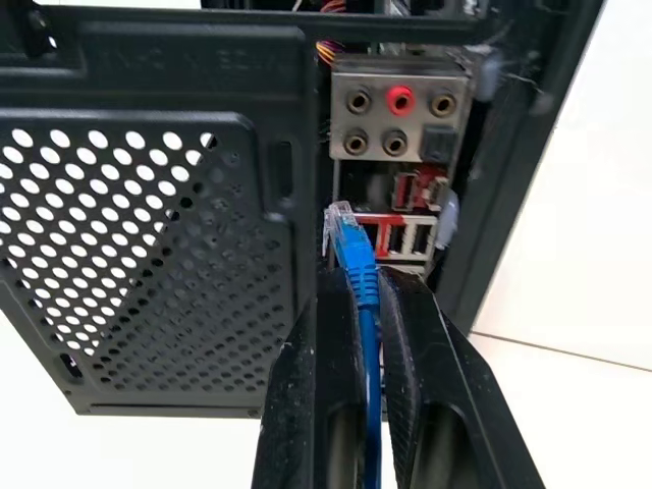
The camera is separated from the surface at column 93, row 133 by eleven centimetres.
The range from the camera to the surface at column 545, row 66 is ten centimetres.
The segment joining the surface at column 106, row 368 and the surface at column 420, row 59 has a length of eighteen centimetres.
The surface at column 601, row 269 sits deeper in the scene than the surface at column 223, row 173, by thirteen centimetres.
